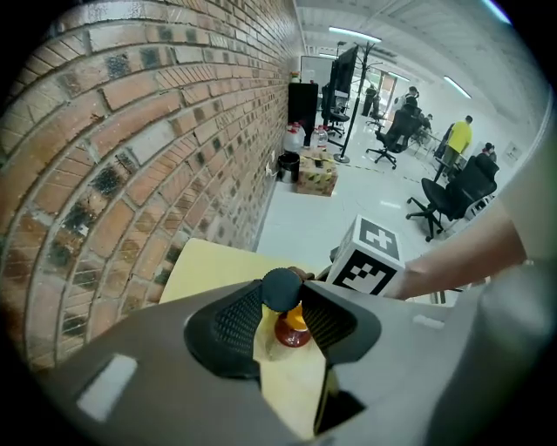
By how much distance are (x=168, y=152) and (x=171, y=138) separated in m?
0.034

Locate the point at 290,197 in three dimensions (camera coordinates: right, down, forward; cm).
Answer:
(13.8, -29.1, 146.3)

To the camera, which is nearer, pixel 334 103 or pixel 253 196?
pixel 253 196

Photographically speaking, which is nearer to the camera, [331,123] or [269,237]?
[269,237]

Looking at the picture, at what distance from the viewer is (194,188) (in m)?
0.361

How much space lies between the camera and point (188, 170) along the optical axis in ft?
1.050

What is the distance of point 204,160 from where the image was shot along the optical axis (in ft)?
1.227

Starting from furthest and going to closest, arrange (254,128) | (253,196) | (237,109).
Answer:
(253,196), (254,128), (237,109)

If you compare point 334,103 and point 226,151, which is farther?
point 334,103

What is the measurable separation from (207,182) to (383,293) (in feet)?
1.702

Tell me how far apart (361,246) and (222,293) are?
123 mm

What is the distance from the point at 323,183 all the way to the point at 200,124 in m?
1.268

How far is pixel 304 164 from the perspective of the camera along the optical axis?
133.0cm

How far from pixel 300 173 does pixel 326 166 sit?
0.318m

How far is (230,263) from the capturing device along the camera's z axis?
314mm

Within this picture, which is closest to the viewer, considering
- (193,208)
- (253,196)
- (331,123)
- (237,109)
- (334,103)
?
(193,208)

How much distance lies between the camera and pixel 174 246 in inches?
12.32

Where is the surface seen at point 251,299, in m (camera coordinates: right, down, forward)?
(-0.019, 0.053, 0.084)

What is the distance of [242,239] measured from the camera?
826 mm

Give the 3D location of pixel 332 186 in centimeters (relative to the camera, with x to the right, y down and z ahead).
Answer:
(59.6, -39.9, 136.0)

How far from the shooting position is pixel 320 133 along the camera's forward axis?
1.679m

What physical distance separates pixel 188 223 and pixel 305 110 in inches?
86.14

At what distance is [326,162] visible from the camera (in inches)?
53.80
